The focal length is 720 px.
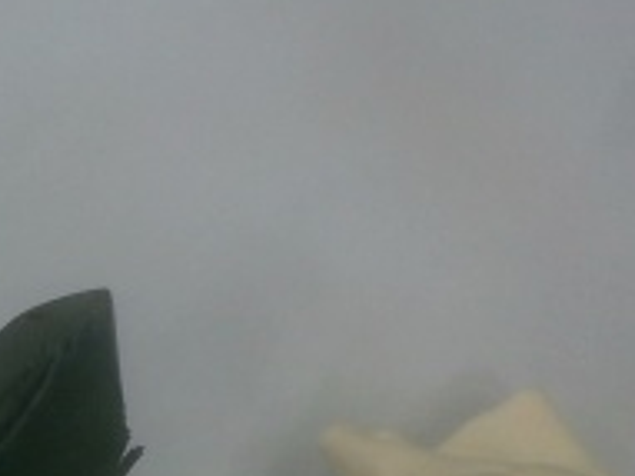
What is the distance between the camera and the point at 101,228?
0.762ft

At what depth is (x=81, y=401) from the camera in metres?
0.081

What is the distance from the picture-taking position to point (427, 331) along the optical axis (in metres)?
0.231

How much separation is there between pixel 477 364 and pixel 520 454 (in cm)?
3.9

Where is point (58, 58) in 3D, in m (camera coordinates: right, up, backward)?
(-0.095, 0.065, -0.271)

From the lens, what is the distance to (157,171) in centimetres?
24.9

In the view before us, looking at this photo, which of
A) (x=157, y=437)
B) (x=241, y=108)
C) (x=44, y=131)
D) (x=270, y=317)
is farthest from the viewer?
(x=241, y=108)

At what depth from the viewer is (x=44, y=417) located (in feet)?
0.240

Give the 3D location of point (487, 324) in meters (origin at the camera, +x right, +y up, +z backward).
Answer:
(0.056, -0.029, -0.236)

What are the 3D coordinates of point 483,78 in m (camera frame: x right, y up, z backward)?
(0.070, 0.067, -0.308)

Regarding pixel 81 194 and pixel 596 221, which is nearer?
pixel 81 194

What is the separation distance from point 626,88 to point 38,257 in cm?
25.4

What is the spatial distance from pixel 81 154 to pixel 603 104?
21.5cm

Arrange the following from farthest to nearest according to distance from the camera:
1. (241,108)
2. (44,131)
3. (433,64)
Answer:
(433,64)
(241,108)
(44,131)

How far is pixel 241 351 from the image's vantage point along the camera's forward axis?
215 millimetres

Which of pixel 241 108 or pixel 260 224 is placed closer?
pixel 260 224

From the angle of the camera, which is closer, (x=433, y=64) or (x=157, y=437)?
(x=157, y=437)

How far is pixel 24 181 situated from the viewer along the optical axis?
237 mm

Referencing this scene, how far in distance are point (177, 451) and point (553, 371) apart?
0.398 ft

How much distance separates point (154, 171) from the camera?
249 millimetres

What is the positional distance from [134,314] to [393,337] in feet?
0.263

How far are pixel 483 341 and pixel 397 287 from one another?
0.108 ft

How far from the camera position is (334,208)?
0.830 ft
